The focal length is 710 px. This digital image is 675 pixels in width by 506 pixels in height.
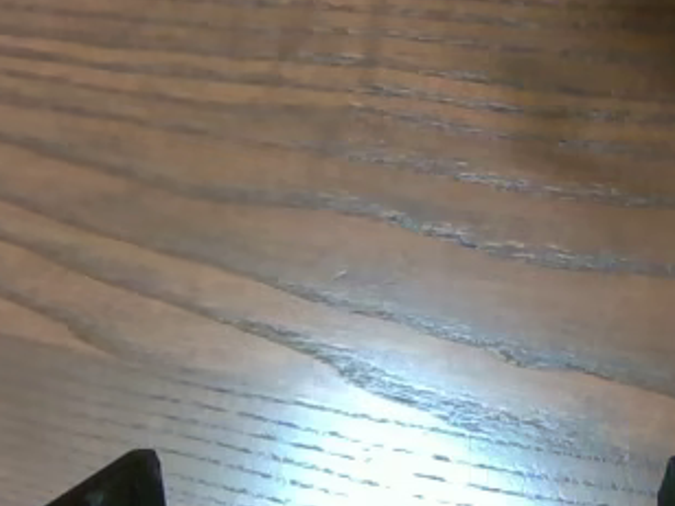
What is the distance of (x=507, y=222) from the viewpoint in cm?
17.4

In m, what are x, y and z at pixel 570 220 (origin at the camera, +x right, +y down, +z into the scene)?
(0.057, -0.008, 0.169)

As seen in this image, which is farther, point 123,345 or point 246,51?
point 123,345

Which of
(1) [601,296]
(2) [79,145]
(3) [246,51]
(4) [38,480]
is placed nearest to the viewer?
(1) [601,296]

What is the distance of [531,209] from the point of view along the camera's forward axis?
0.172m

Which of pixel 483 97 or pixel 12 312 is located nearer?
pixel 483 97

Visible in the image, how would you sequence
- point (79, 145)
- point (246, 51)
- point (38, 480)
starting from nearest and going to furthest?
point (246, 51)
point (79, 145)
point (38, 480)

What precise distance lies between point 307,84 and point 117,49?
5.9cm

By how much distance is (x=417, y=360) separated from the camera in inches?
7.35

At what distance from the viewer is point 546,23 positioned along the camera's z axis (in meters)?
0.165

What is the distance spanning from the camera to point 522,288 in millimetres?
175

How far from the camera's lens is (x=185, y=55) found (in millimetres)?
200

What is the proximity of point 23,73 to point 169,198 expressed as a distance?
60 mm

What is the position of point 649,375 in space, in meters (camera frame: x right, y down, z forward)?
(0.076, 0.030, 0.166)

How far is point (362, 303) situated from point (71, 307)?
9.3cm

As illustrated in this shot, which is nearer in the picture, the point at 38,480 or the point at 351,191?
the point at 351,191

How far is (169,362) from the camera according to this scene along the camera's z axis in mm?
214

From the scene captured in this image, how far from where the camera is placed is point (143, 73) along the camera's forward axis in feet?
0.675

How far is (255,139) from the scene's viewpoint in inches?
7.71

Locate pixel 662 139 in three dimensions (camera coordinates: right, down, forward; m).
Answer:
(0.076, -0.027, 0.159)

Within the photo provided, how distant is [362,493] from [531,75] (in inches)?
4.72

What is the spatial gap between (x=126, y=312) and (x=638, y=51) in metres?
0.158
